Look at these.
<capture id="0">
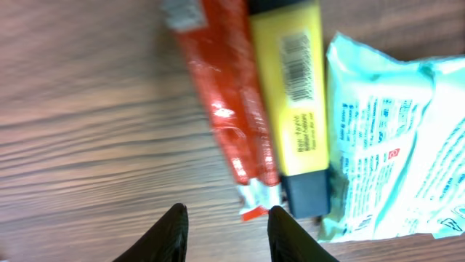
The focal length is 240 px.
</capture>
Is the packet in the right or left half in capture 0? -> Right
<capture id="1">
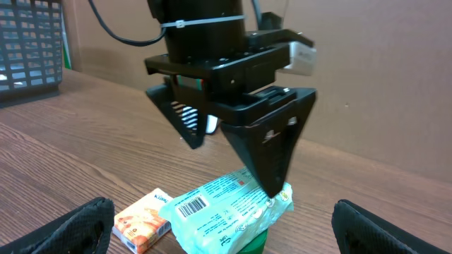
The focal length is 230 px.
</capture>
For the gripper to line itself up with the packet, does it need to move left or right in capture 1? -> Left
